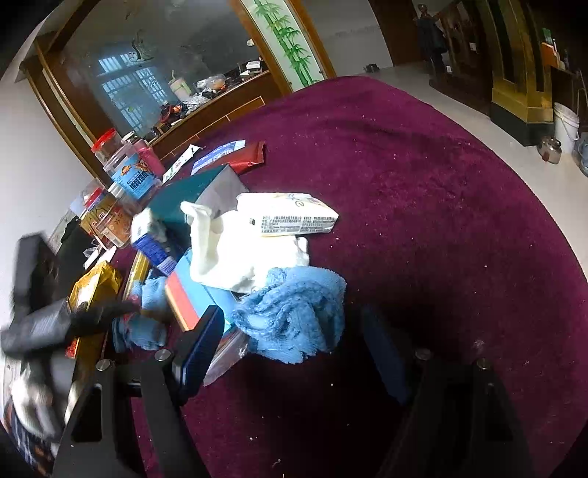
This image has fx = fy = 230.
Input: Taking depth into account, what's the distance between the crumpled blue fluffy cloth at pixel (294, 316) and the maroon round table at pixel (423, 184)?
Output: 15.1 cm
Input: Is the white cloth at pixel (235, 250) located more distant from the camera compared to the teal box at pixel (191, 195)? Write 1 for yes and 0 for no.
Output: 0
Input: If you measured from the camera, would the red packet at pixel (250, 156) or the white packet at pixel (290, 217) be closer?
Output: the white packet
Input: Which lies at the greater depth: the maroon round table at pixel (423, 184) or the crumpled blue fluffy cloth at pixel (294, 316)?
Output: the maroon round table
Input: Taking 32 cm as the threshold, is point (337, 89) beyond it from the camera? Write 1 for yes and 0 for no.
Output: 1
Input: If I'm looking through this camera, how far away is point (333, 81)?
Output: 46.6 cm
Input: Can you tell if point (165, 120) is closer to the camera than point (375, 68)? Write 1 for yes and 0 for no.
Output: 1
Input: How do point (254, 440) and point (342, 136) compare, which is closer to the camera?
Output: point (254, 440)
